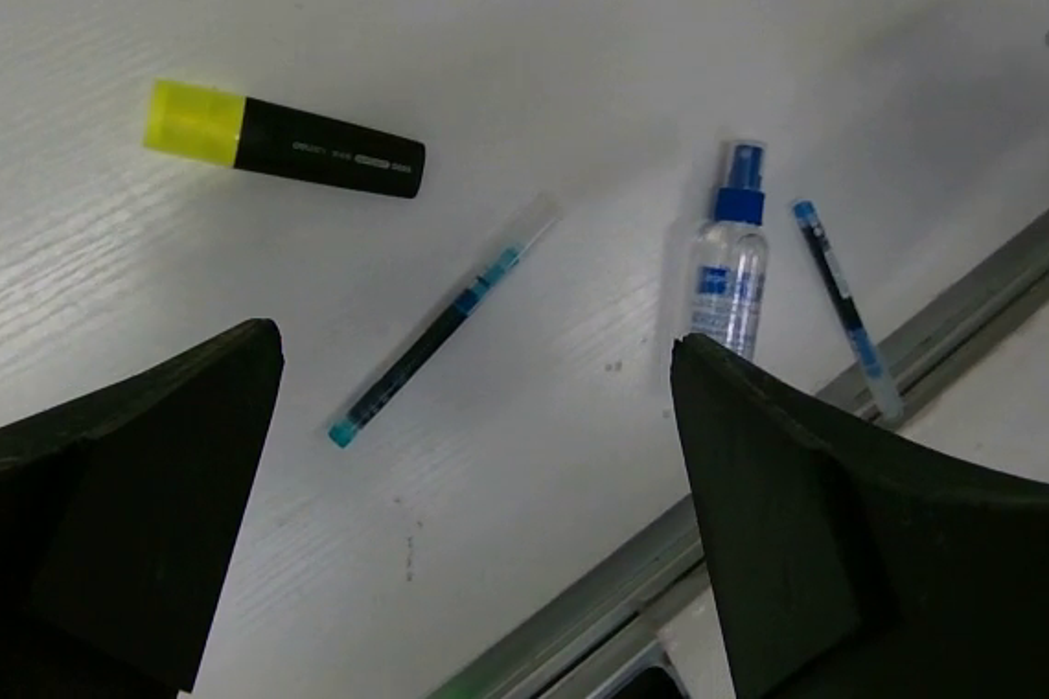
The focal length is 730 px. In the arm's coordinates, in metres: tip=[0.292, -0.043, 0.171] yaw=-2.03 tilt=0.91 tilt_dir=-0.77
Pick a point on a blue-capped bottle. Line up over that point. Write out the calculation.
Blue-capped bottle: at (727, 252)
Going straight down, the gripper lands at: (345, 292)
Offset right in the image ≈ 0.181 m
Offset up in the image ≈ 0.017 m
Image right, in the arm's axes = (cos(yaw), sin(yaw)) = (cos(-2.03), sin(-2.03)) = (-0.443, -0.896)
Image up, in the arm's axes = (-sin(yaw), cos(yaw)) = (0.896, -0.443)
Move = offset right × image right + offset up × image up = 0.181 × (-0.443, -0.896) + 0.017 × (0.896, -0.443) = (-0.065, -0.170) m
Goal = tip + move = (0.292, -0.043) + (-0.065, -0.170) = (0.227, -0.213) m
Distance to move = √((-0.065)² + (-0.170)²) = 0.182 m
Lined up before the move (within 0.02 m)? 0.182 ≥ 0.02, so no
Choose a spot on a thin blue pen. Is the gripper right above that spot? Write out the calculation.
Thin blue pen: at (878, 378)
Going straight down, the gripper lands at: (345, 292)
Offset right in the image ≈ 0.299 m
Offset up in the image ≈ -0.055 m
Image right, in the arm's axes = (cos(yaw), sin(yaw)) = (cos(-2.03), sin(-2.03)) = (-0.443, -0.896)
Image up, in the arm's axes = (-sin(yaw), cos(yaw)) = (0.896, -0.443)
Move = offset right × image right + offset up × image up = 0.299 × (-0.443, -0.896) + (-0.055) × (0.896, -0.443) = (-0.182, -0.244) m
Goal = tip + move = (0.292, -0.043) + (-0.182, -0.244) = (0.110, -0.287) m
Distance to move = √((-0.182)² + (-0.244)²) = 0.304 m
Lined up (within 0.02 m)? 0.304 ≥ 0.02, so no
